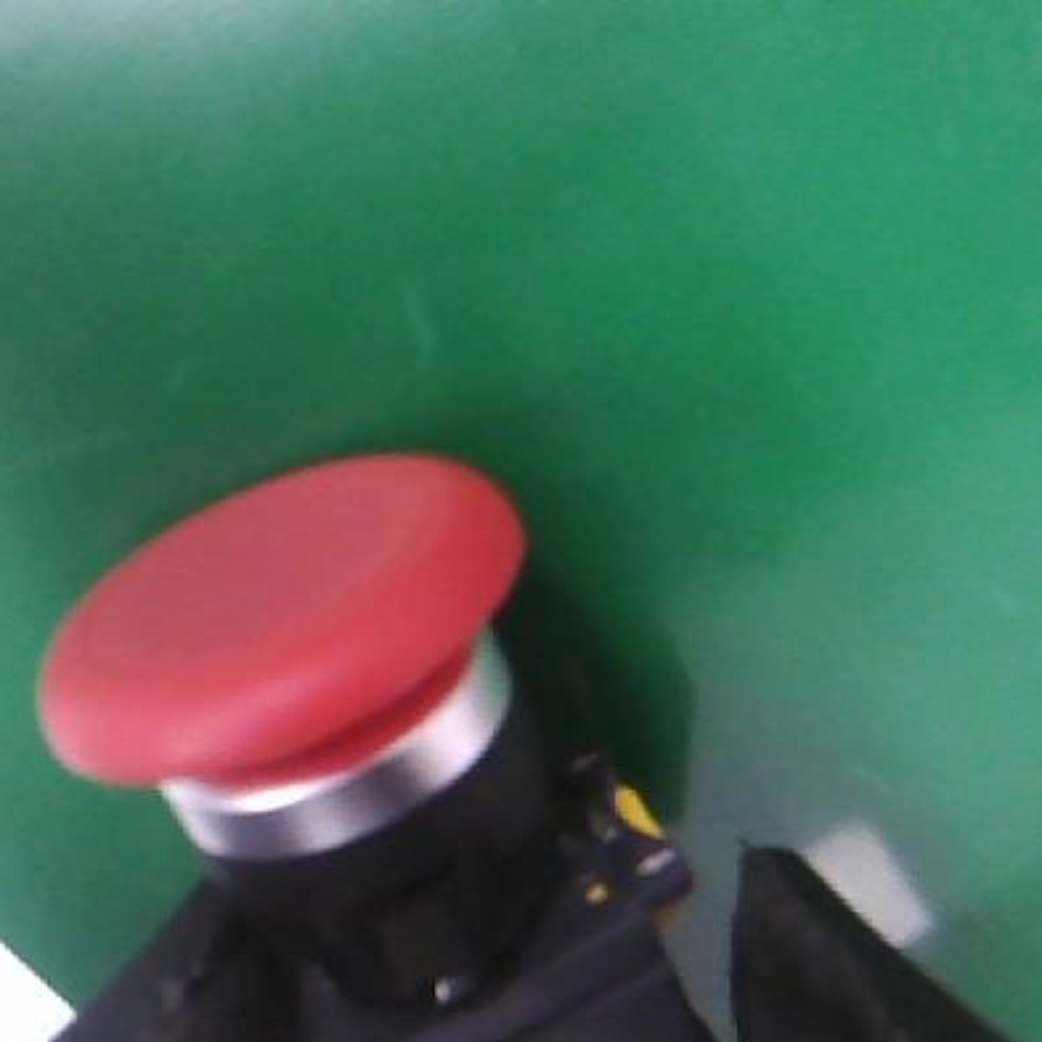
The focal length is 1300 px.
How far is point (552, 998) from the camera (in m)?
0.10
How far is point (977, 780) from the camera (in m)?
0.14
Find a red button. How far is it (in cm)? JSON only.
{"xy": [298, 621], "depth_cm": 9.2}
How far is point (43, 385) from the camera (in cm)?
10.9
